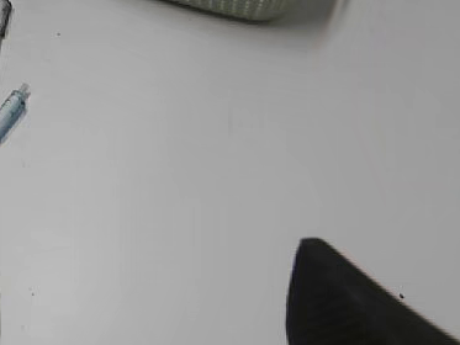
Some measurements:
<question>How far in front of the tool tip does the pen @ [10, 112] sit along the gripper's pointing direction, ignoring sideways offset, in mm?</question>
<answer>The pen @ [10, 112] is 319 mm ahead.</answer>
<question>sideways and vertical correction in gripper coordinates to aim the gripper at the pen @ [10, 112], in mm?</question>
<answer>It's 93 mm left and 74 mm down in the gripper's frame.</answer>
